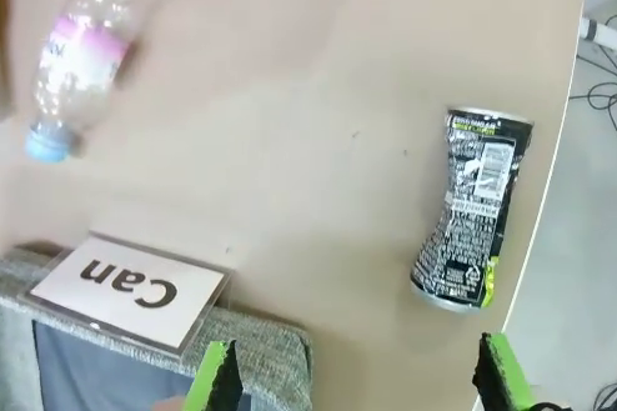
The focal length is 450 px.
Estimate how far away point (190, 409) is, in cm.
9.9
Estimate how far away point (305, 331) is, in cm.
29.8
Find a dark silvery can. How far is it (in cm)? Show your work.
Pixel: (472, 210)
Endpoints: (446, 309), (492, 112)
Span in the image = √((492 − 446)² + (309 − 112)²) = 202 px
Physical span ≈ 11.0 cm
Distance from the camera = focal length × physical span ÷ span in the image = 450 × 11.0 ÷ 202 = 24.5 cm
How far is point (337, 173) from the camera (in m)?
0.281
